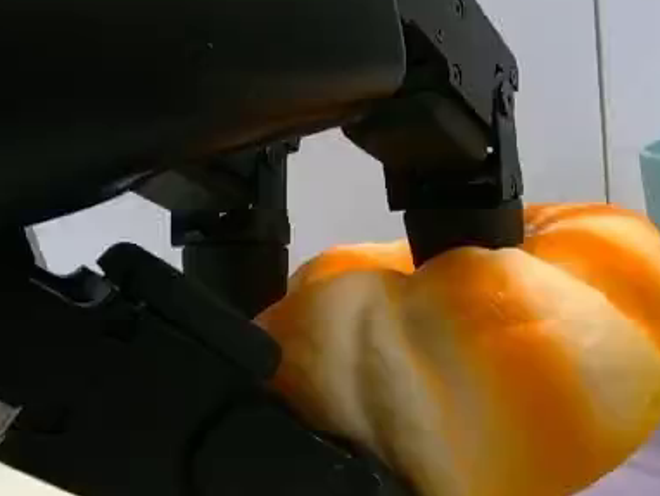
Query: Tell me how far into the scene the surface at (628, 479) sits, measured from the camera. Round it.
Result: approx. 23cm
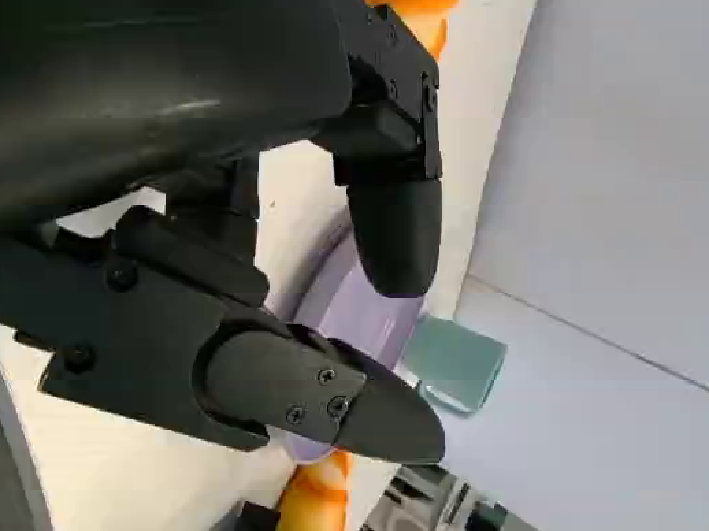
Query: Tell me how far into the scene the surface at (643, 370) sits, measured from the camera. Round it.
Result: approx. 62cm
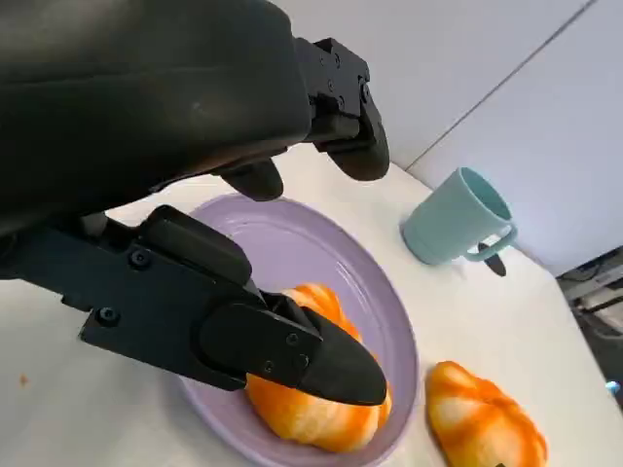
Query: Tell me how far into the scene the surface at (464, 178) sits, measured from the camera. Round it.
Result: approx. 42cm
